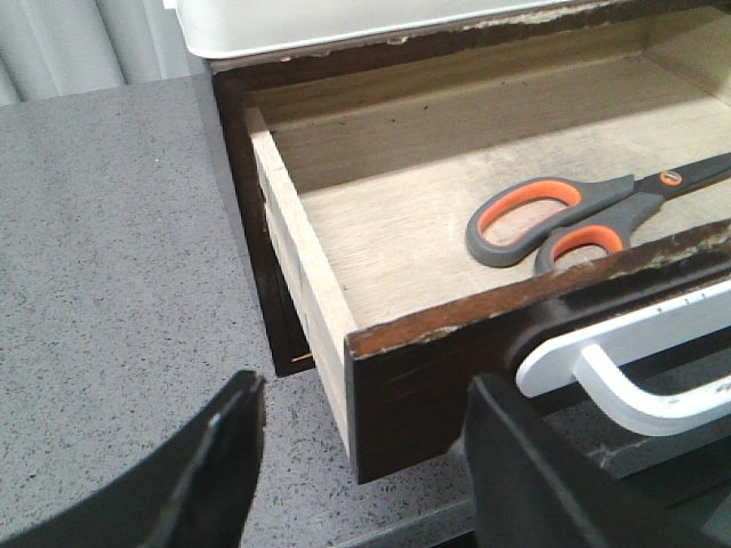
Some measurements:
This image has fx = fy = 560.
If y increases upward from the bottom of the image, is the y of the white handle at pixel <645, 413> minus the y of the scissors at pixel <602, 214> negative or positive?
negative
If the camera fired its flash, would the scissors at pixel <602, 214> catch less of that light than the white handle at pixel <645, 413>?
yes
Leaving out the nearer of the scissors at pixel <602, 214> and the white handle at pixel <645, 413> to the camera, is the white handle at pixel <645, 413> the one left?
no
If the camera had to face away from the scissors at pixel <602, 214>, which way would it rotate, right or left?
left
